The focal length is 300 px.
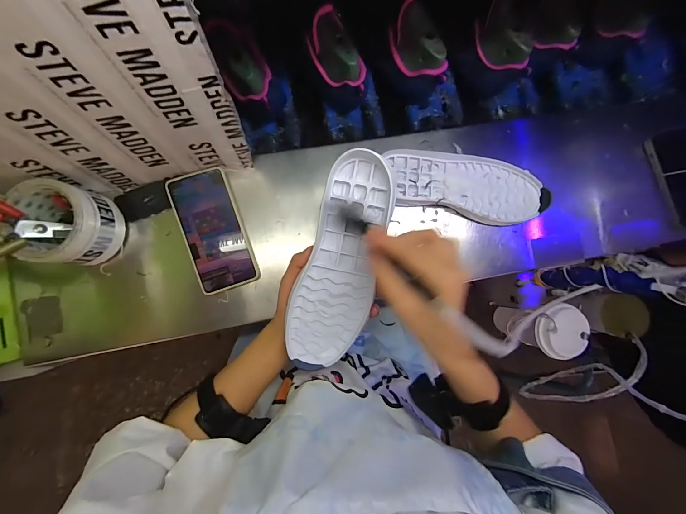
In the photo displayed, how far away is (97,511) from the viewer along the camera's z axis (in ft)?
0.61

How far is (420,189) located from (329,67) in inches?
8.77

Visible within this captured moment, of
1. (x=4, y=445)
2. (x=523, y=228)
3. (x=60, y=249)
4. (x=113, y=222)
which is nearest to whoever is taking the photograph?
(x=60, y=249)

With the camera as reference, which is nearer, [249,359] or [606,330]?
[249,359]

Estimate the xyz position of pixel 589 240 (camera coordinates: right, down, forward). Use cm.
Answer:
(38.8, -2.5, 47.1)

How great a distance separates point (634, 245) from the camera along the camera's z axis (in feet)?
1.57

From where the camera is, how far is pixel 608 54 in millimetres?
511

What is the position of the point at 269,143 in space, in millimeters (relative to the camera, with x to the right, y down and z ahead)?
(-118, -182, 478)

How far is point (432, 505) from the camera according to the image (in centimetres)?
21.6

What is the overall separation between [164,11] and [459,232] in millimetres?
416

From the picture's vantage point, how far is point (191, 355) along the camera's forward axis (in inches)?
44.69

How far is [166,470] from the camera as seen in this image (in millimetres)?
273

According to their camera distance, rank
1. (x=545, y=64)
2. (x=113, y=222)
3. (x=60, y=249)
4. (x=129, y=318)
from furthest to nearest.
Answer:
(x=129, y=318) > (x=545, y=64) > (x=113, y=222) > (x=60, y=249)

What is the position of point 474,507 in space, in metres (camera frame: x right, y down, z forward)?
(0.097, 0.186, 0.221)

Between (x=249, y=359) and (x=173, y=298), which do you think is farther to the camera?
(x=173, y=298)

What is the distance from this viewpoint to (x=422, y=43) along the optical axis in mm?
421

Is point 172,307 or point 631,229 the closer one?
point 631,229

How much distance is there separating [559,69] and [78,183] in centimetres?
79.7

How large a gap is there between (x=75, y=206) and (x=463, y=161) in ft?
1.68

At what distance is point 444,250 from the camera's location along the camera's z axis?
0.29 metres

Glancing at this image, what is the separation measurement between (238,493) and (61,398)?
4.211 ft

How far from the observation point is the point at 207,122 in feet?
1.08

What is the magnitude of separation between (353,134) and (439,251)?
0.990 feet
